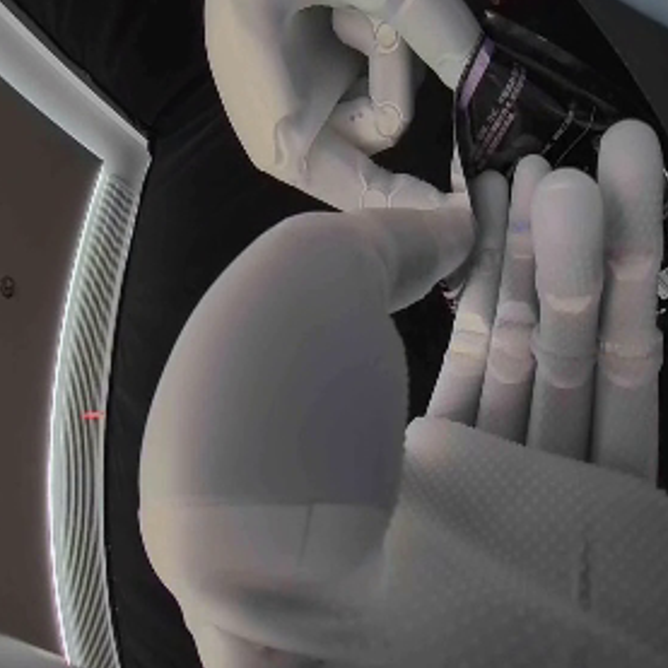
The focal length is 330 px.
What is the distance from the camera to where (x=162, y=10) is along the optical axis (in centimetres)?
87.1

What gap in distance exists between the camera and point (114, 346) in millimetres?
1153

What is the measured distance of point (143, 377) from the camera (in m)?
1.01

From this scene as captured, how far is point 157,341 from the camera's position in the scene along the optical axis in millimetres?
992

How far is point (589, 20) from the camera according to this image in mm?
196

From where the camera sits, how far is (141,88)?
1.17 meters
